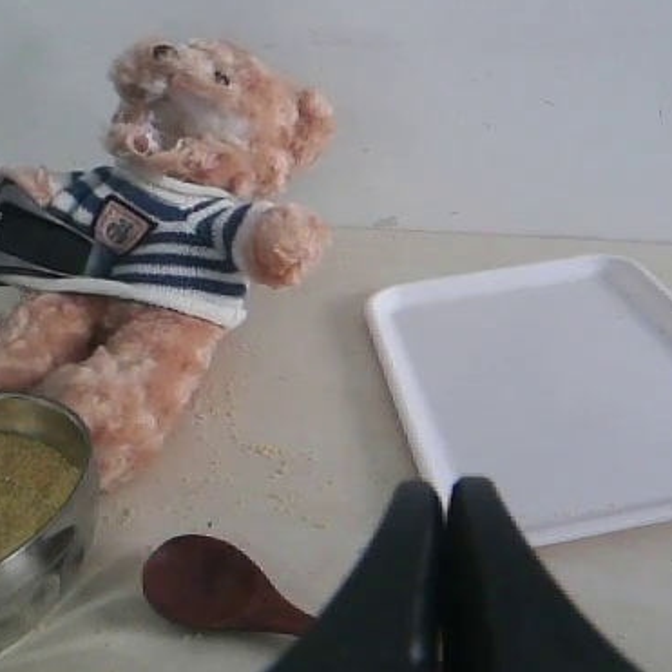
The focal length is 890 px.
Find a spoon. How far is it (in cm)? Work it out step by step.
Pixel: (201, 582)
Endpoints: (226, 629), (231, 546)
Span in pixels = √((231 - 226)² + (629 - 546)²) = 83 px
True span ≈ 3.7 cm
Distance from the camera = focal length × true span / span in pixels = 890 × 3.7 / 83 = 39.7 cm
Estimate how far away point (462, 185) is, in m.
0.69
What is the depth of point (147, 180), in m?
0.45
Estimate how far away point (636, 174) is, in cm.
65.8
